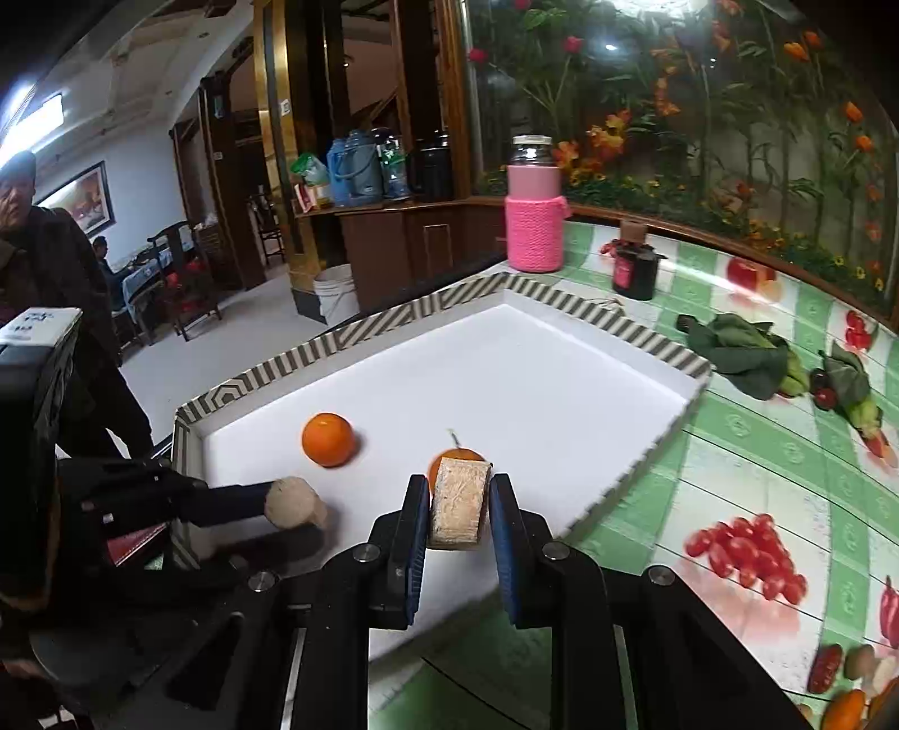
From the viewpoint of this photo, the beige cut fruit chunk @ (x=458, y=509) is 10.2 centimetres away.
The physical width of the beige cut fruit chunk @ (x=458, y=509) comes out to 1.6 centimetres.
